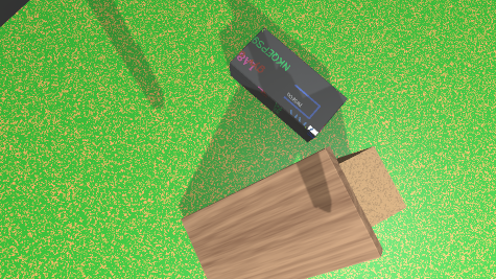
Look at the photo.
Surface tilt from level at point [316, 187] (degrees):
36 degrees
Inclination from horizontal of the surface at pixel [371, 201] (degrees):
0 degrees
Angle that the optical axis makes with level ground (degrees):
80 degrees
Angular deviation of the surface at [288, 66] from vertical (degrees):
90 degrees
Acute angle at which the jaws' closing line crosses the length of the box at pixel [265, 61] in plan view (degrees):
41 degrees
